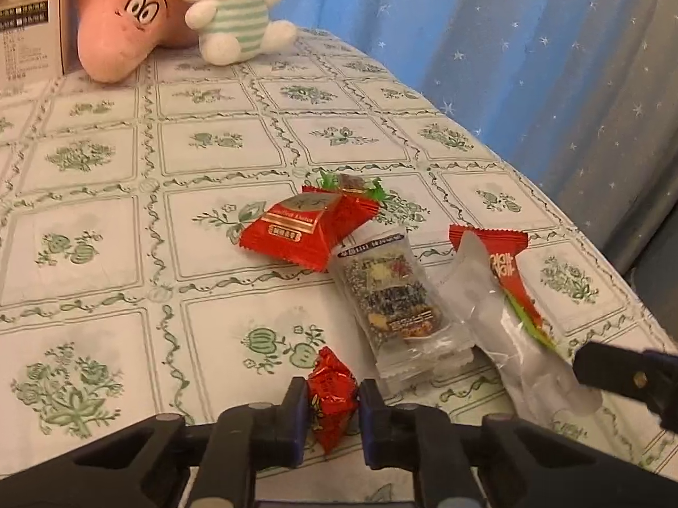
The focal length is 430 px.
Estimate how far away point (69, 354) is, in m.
0.157
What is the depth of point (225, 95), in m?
0.342
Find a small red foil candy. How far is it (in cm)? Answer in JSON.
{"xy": [333, 385], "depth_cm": 15.0}
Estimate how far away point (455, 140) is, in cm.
36.3
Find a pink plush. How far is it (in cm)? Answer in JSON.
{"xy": [130, 12], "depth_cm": 32.3}
